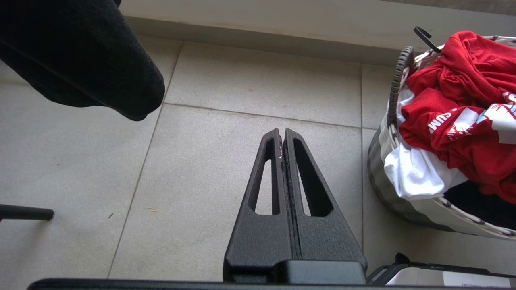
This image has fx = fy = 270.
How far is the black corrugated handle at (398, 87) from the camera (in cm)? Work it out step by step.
Actual span ~ 12.5 cm
Edges: (388, 125), (410, 45)
Apparent span = sqrt((410 - 388)**2 + (125 - 45)**2) = 83 px
Distance from the camera = focal length * actual span / apparent span = 270 * 12.5 / 83 = 40.7 cm
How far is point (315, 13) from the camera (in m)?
0.702
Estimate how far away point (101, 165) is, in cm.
70.9
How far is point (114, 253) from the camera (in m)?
0.636
